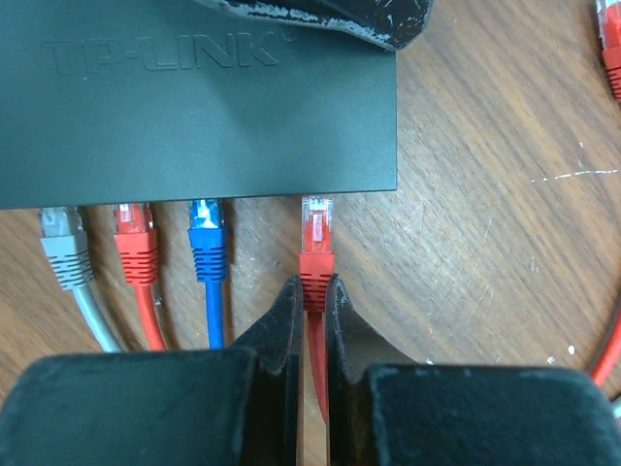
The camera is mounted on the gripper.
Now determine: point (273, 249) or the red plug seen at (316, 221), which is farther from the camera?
point (273, 249)
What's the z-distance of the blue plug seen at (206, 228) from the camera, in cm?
14.5 centimetres
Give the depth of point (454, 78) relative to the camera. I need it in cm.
15.4 centimetres
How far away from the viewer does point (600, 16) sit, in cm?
14.9 centimetres
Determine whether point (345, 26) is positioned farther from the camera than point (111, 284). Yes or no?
no
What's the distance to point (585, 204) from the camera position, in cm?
16.5 centimetres
